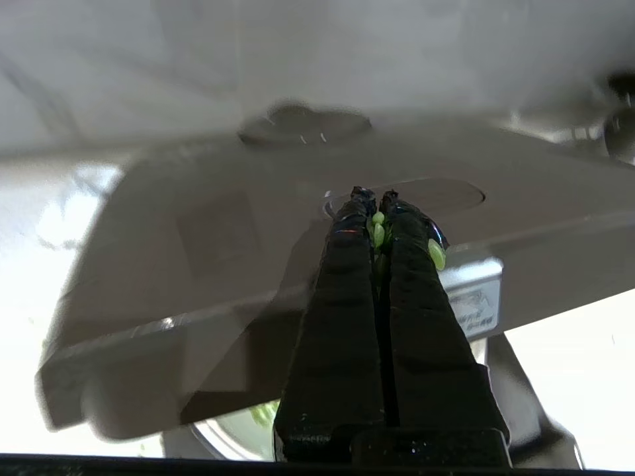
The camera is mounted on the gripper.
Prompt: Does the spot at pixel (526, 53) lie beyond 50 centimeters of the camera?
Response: Yep.

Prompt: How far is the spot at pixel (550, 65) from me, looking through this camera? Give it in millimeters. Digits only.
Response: 697

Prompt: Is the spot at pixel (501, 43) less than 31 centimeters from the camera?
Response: Nope.

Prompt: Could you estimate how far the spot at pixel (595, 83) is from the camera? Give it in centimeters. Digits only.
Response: 75.1

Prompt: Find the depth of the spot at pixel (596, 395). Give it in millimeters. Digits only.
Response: 490

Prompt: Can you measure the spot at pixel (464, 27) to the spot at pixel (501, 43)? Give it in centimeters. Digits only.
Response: 8.4

